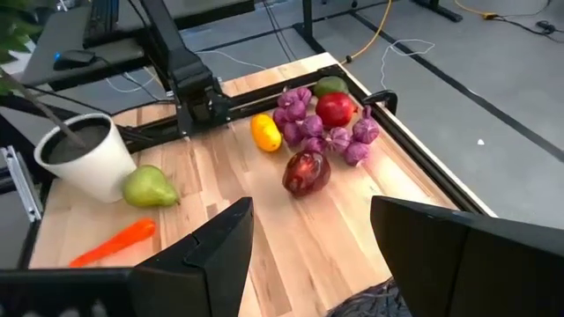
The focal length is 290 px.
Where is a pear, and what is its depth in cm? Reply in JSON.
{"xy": [150, 192], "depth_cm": 51.7}
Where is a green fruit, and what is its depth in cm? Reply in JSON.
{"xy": [330, 84], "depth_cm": 66.5}
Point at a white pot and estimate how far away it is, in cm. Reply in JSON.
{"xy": [94, 172], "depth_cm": 48.5}
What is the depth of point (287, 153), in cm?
60.8
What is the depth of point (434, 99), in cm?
207.4
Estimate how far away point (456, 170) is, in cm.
163.4
